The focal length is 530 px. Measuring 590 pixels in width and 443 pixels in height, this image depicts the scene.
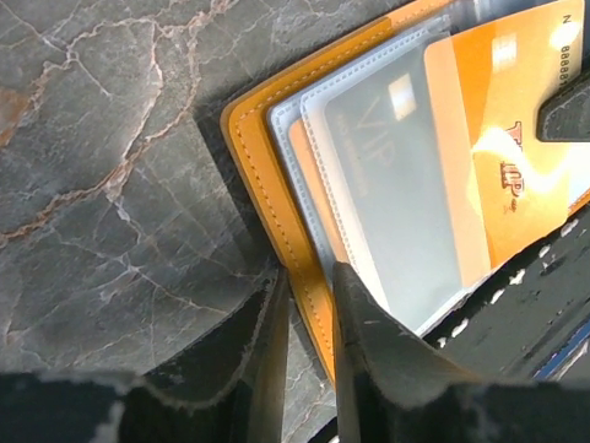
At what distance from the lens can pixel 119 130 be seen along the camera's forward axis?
120 millimetres

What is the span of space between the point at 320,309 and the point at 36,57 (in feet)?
0.31

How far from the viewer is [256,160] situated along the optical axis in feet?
0.43

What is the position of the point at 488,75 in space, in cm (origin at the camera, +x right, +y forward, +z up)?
(5.8, 15.4, 4.3)

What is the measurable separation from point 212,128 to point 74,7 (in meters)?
0.04

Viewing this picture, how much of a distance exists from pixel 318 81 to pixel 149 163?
0.149ft

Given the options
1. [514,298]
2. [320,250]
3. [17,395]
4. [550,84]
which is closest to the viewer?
[17,395]

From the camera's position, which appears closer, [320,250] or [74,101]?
[74,101]

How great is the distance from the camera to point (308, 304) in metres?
0.15

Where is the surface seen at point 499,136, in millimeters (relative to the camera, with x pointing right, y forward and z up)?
(65, 166, 27)

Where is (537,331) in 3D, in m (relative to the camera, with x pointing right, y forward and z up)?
(0.106, 0.228, -0.048)

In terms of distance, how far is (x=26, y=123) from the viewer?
111mm

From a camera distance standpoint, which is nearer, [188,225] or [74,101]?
[74,101]

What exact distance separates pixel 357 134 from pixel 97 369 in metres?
0.09

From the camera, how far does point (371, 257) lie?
15.6cm

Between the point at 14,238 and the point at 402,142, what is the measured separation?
0.10 meters

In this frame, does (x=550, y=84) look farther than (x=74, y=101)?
Yes

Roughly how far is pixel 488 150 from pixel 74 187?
0.12 meters

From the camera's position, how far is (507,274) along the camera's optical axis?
20.7cm

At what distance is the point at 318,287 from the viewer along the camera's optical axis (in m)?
0.15

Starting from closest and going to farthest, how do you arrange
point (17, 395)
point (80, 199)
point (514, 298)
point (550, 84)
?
point (17, 395)
point (80, 199)
point (550, 84)
point (514, 298)

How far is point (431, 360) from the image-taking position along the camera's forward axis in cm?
8.4

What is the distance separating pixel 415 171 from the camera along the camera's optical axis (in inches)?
6.06
